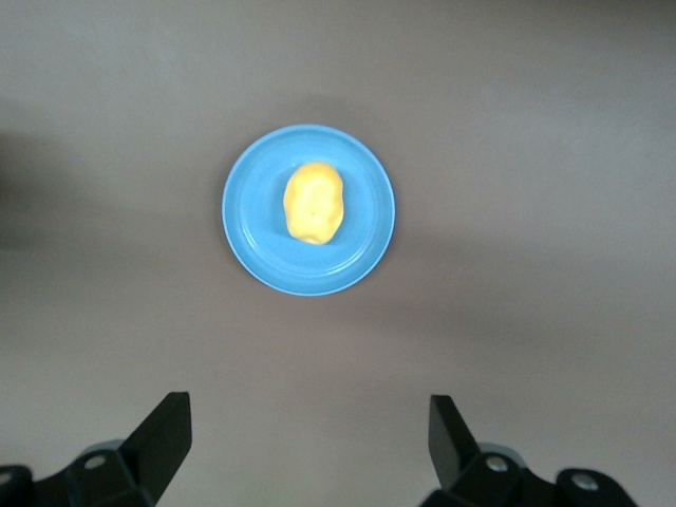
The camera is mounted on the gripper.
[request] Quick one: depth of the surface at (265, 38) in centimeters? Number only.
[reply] 44.8
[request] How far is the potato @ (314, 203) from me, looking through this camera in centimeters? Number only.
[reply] 43.8
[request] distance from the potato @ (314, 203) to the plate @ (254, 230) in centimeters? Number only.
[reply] 9.5
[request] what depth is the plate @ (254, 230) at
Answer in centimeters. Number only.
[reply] 48.9
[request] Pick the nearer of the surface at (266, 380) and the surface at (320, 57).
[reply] surface at (320, 57)
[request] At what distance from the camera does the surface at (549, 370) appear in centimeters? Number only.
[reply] 56.3
